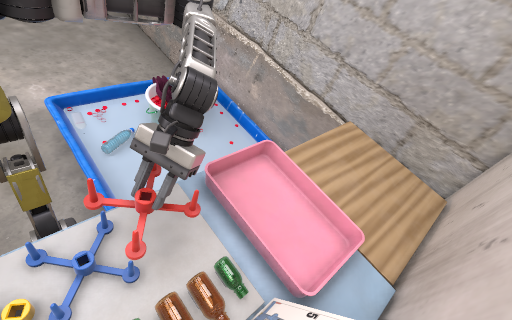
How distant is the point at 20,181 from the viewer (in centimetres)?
71.8

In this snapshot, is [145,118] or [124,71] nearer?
[145,118]

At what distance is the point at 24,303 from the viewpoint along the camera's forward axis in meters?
0.44

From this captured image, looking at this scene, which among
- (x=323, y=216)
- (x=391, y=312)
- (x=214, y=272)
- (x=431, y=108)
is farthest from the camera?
(x=431, y=108)

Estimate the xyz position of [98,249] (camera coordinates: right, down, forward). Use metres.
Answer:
(-0.320, 0.182, 0.551)

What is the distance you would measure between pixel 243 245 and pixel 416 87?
102.8cm

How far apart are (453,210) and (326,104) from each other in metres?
0.80

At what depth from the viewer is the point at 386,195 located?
3.294 ft

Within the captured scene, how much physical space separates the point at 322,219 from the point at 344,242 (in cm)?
8.5

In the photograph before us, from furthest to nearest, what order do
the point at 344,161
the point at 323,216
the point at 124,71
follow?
the point at 124,71 → the point at 344,161 → the point at 323,216

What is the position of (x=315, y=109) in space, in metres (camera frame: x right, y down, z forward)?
(0.340, -0.288, 1.550)

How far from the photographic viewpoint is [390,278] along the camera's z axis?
2.516 ft

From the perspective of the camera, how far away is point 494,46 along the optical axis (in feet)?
3.14

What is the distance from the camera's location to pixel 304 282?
0.65m

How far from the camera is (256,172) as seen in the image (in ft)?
2.75

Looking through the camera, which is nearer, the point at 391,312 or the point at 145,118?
the point at 391,312

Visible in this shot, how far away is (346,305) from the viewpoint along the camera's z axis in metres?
0.65

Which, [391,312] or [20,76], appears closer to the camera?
[391,312]

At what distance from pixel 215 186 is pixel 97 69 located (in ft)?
6.61

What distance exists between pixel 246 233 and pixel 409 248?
1.827ft

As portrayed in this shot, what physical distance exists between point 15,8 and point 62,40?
7.582 feet

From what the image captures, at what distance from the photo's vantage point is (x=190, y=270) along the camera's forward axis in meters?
0.58

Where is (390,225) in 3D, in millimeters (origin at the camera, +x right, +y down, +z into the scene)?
(449, 219, 907)
